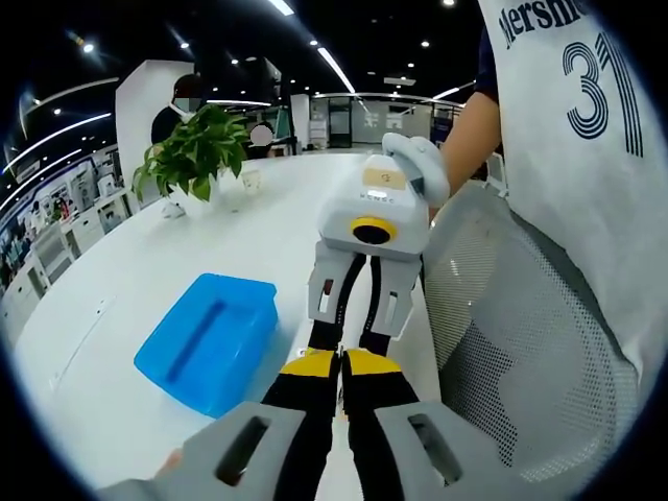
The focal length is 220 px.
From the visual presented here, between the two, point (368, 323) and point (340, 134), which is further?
point (340, 134)

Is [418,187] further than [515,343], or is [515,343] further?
[515,343]

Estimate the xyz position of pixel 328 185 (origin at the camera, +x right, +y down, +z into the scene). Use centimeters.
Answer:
(-3.4, -24.9, 79.6)

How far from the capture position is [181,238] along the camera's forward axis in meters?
0.478

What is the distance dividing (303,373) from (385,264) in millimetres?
108

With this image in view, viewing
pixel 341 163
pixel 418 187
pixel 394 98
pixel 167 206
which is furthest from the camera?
pixel 394 98

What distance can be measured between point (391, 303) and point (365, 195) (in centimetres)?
8.5

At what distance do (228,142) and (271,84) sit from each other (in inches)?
53.31

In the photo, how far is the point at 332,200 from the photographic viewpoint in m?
0.125

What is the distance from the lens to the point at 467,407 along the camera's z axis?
0.169m

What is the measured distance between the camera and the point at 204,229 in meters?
0.518

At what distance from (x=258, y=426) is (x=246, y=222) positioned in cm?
54.5

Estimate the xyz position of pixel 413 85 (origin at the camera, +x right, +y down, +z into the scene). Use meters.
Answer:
(1.998, -4.361, 4.270)

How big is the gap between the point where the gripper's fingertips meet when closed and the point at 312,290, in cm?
6.6

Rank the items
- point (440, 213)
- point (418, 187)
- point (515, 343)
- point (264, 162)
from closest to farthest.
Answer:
point (418, 187)
point (515, 343)
point (440, 213)
point (264, 162)

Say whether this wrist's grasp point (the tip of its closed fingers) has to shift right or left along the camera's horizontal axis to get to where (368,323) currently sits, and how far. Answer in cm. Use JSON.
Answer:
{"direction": "right", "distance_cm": 2.0}

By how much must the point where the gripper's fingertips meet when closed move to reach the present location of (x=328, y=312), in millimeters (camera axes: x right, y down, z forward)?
(-10, -13, 46)

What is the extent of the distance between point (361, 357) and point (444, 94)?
6.691 metres

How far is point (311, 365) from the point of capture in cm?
9.3

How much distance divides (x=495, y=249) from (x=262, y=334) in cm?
30.5

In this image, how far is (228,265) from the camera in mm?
374

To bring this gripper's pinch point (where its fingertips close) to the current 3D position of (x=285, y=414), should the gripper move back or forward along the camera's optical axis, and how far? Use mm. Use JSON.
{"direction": "back", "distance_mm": 62}

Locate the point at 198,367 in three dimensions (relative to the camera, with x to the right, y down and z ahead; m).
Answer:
(-0.161, 0.135, 0.193)

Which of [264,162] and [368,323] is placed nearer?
[368,323]

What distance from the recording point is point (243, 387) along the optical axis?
0.177 meters

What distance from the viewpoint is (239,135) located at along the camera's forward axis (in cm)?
53.7

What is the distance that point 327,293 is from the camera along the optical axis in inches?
6.63
